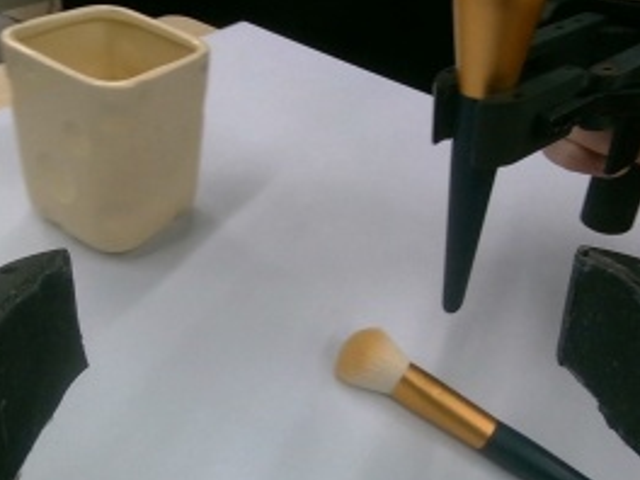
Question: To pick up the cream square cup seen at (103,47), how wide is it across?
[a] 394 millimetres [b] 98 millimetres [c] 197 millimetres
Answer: b

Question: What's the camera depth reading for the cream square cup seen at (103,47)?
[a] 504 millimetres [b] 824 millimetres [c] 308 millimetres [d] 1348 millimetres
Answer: c

